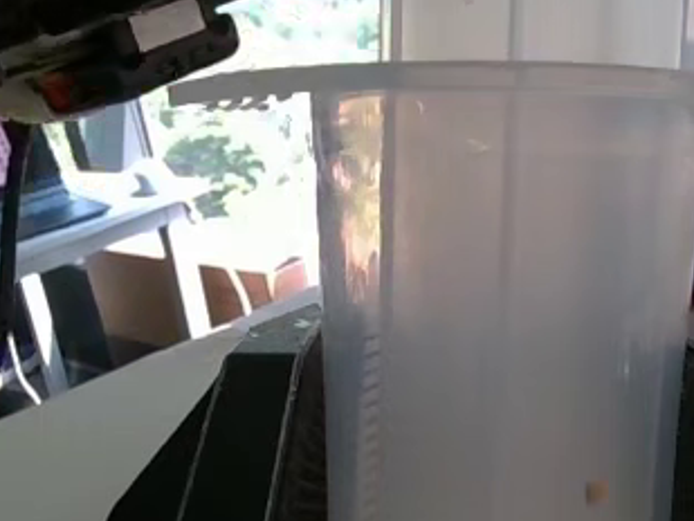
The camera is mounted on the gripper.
Prompt: Find the distance between the barrel near (492, 439) and the camera.
Response: That's 3.0 inches.

Prompt: Distance of the point at (378, 454) from the lens?
Response: It's about 3.2 inches away.

Prompt: depth from camera for the point at (596, 95)
Response: Roughly 2.8 inches from the viewpoint.

Prompt: Depth estimate for the point at (501, 216), please.
Response: Roughly 2.9 inches from the viewpoint.

Prompt: How far is the point at (515, 86) from where the picture was taken?
Response: It's roughly 2.8 inches from the lens.

Prompt: Estimate the distance that separates the point at (596, 95) and the point at (378, 454).
Response: It comes to 1.4 inches.

Prompt: How far away from the viewer does the point at (540, 355) sit?
Response: 3.0 inches from the camera.

Prompt: Range to the point at (517, 360)?
Response: 3.0 inches.

